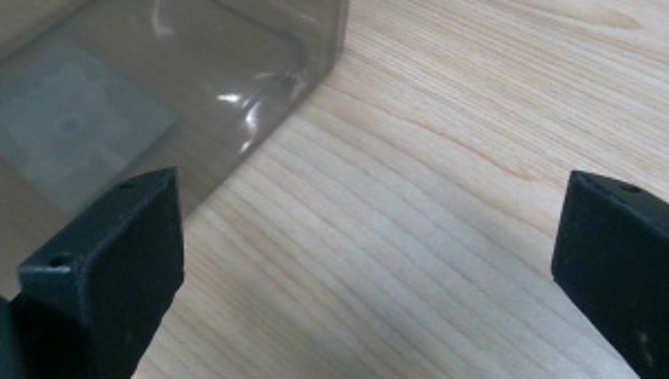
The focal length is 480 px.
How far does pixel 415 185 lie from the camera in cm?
16.3

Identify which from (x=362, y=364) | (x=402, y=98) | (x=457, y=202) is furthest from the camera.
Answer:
(x=402, y=98)

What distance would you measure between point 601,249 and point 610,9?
0.545ft

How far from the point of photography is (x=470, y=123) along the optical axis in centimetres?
17.6

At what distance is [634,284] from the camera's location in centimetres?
7.5

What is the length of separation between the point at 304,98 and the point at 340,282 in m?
0.073

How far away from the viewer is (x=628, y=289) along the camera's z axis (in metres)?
0.076

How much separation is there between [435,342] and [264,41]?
0.134m

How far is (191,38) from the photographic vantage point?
0.653 feet

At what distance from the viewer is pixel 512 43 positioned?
0.641ft

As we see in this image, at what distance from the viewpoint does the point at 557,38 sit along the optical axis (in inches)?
7.71

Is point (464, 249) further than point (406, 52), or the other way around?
point (406, 52)

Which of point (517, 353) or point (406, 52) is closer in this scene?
point (517, 353)

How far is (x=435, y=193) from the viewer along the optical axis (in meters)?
0.161

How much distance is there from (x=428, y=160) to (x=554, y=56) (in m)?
0.073

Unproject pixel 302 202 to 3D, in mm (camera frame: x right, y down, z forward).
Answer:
(-11, 4, 161)

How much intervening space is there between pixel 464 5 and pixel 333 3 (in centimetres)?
5.6

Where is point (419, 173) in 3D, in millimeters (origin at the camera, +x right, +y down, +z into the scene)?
(29, -5, 165)

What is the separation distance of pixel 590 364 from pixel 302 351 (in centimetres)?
7.9

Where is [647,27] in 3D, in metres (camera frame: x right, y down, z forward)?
(0.129, -0.066, 0.198)

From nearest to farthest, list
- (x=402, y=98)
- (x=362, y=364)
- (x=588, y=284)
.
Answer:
(x=588, y=284), (x=362, y=364), (x=402, y=98)

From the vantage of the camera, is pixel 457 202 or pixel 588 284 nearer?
pixel 588 284

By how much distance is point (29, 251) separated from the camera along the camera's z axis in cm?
15.2
